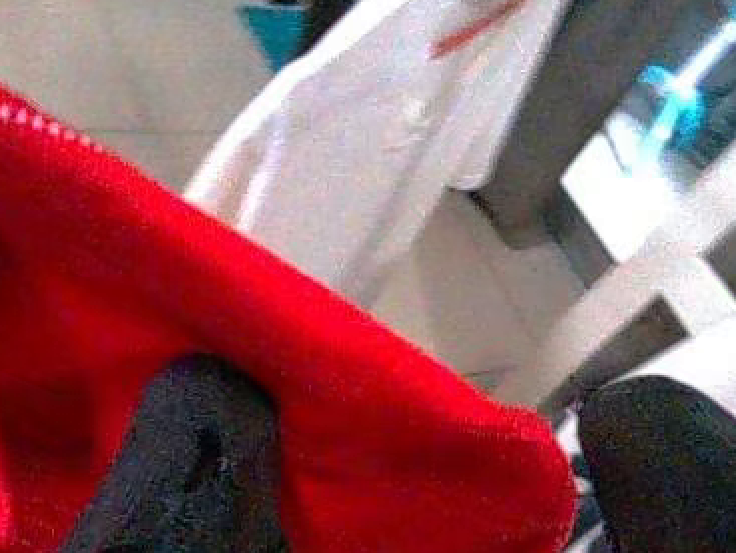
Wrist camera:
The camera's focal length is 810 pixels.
Q: Work out how far pixel (687,426) is from the camera's viewpoint. No need to be exact.
A: 82 millimeters
Q: What's the range from the camera to pixel (523,536)? No need to be exact.
A: 94 millimeters
Q: Can you tell if pixel (116,342) is closer to the camera than pixel (679,258)? Write 1 for yes and 0 for no.
A: 1
Q: Could you estimate how far pixel (6,362) is from the camera? No need to be exact.
A: 97 millimeters
Q: I want to know how far pixel (182,420) is from the camera. No need to be exact.
A: 76 millimeters
Q: How far apart, point to point, are pixel (6,362) and pixel (523,536)? No need to be exact.
A: 66 millimeters
Q: Range to pixel (210,498)? No need to be exact.
A: 69 millimeters
Q: Find the distance between pixel (210,498) and pixel (116,342). No need to be exact.
A: 33 millimeters
